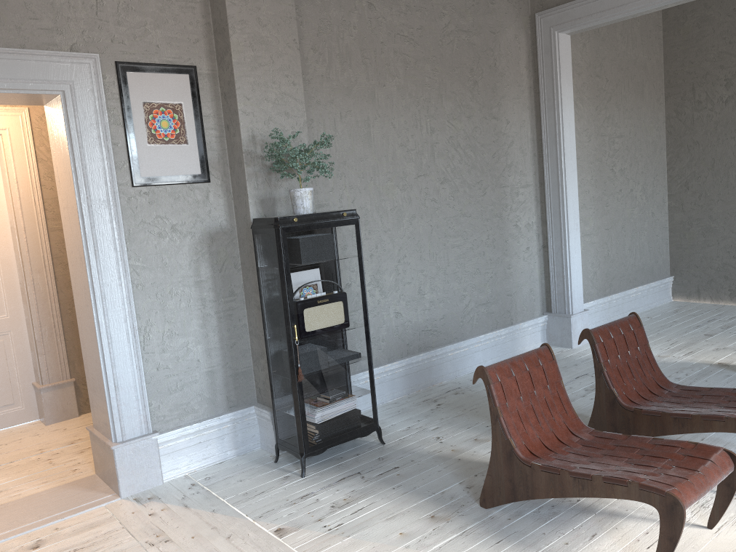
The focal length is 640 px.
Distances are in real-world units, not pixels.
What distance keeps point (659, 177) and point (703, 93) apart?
0.97 meters

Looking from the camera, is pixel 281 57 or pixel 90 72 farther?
pixel 281 57

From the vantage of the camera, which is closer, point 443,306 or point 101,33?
point 101,33

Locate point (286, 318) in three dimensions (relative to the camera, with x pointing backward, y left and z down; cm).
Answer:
(-356, 44, 23)

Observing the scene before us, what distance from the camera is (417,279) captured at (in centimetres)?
496

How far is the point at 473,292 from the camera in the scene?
536 centimetres

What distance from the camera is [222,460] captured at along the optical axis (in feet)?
13.1

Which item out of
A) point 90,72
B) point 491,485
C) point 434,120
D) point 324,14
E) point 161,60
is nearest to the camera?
point 491,485

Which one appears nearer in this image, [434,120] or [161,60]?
[161,60]

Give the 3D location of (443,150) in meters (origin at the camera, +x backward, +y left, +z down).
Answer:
(-5.07, -0.60, -0.99)

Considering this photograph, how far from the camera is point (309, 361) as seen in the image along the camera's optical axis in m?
3.64

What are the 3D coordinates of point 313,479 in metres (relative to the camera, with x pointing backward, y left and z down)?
(-3.61, 0.30, 1.14)

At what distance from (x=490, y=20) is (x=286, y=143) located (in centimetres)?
243

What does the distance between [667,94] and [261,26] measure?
5185 mm

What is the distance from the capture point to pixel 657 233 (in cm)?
718

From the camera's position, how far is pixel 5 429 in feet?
16.6

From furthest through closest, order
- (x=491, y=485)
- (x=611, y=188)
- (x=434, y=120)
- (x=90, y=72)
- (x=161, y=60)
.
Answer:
1. (x=611, y=188)
2. (x=434, y=120)
3. (x=161, y=60)
4. (x=90, y=72)
5. (x=491, y=485)

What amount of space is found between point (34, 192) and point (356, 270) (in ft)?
9.06

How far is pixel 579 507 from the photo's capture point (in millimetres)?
3004

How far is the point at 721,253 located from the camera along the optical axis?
689cm

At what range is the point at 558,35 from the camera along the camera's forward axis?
5.45 m

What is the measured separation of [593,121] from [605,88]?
16.1 inches

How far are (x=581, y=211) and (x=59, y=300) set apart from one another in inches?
185
